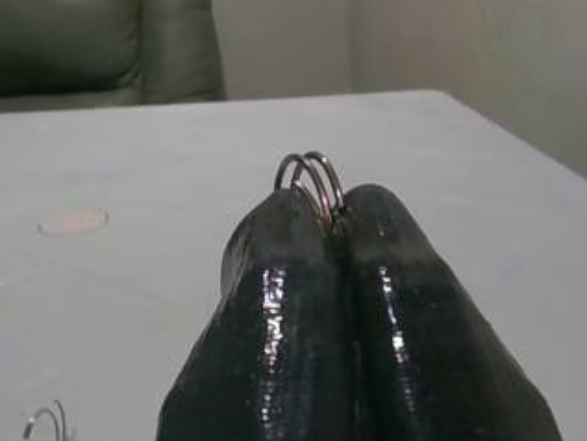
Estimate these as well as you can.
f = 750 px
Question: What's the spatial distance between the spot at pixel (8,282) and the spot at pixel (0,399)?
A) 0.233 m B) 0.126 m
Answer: B

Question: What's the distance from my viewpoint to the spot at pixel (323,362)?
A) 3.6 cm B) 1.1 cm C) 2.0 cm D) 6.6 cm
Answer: D

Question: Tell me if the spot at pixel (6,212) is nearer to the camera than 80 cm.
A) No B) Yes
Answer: B

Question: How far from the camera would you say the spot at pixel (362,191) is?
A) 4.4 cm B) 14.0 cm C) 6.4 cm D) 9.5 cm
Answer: D

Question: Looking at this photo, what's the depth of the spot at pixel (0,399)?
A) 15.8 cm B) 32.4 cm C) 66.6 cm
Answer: B

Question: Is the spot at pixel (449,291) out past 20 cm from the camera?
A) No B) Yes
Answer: A

